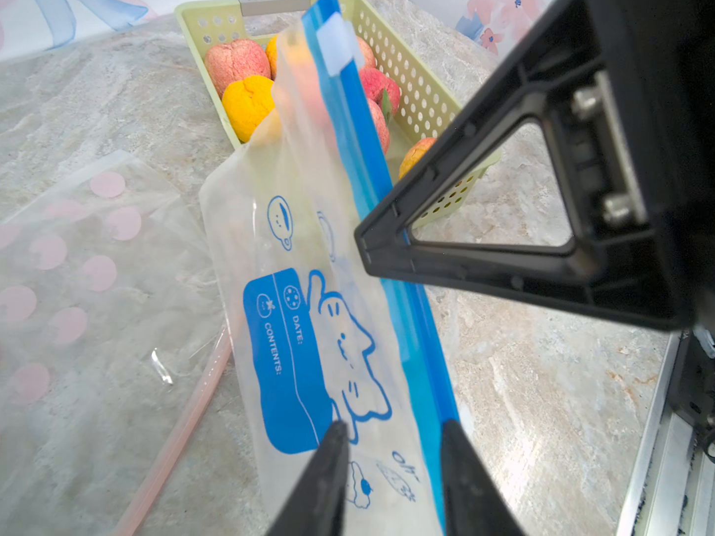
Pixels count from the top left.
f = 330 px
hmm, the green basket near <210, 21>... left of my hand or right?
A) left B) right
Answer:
A) left
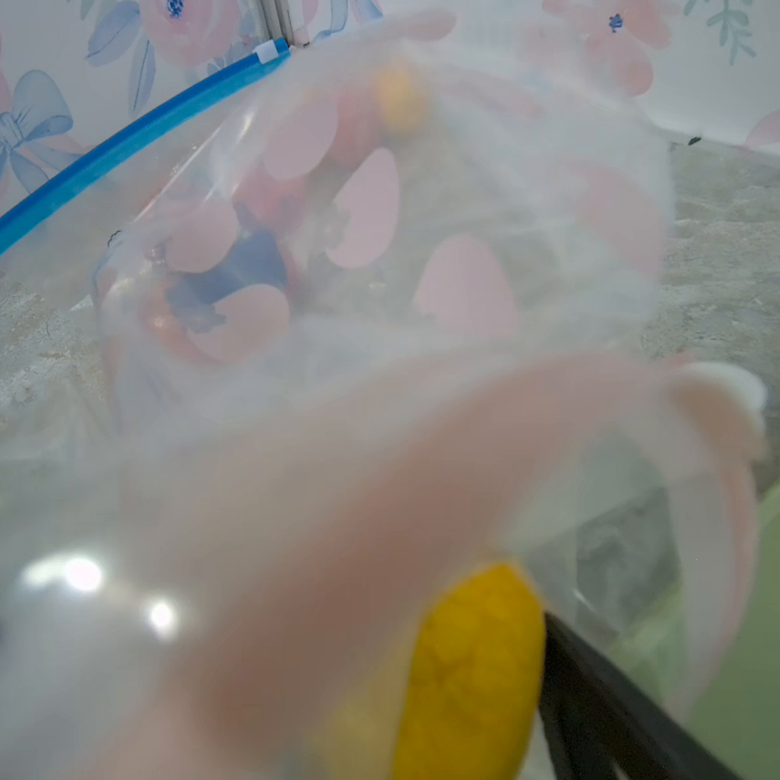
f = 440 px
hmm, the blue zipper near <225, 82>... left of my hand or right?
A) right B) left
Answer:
B) left
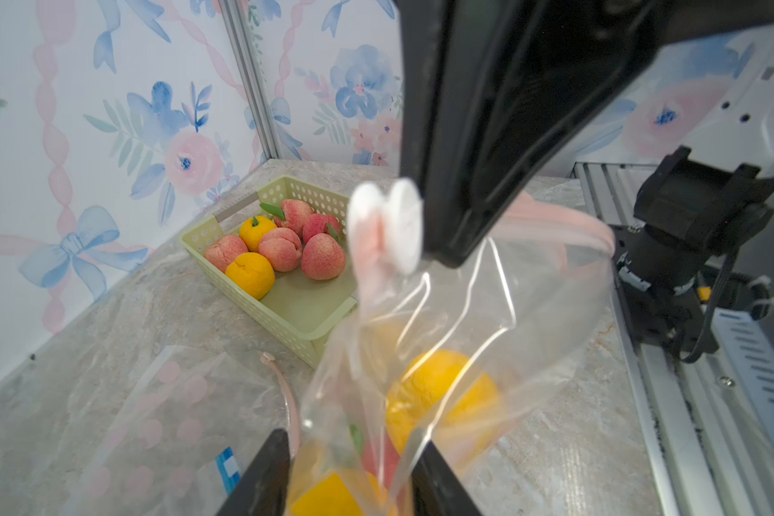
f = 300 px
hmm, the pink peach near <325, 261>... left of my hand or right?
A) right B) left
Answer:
B) left
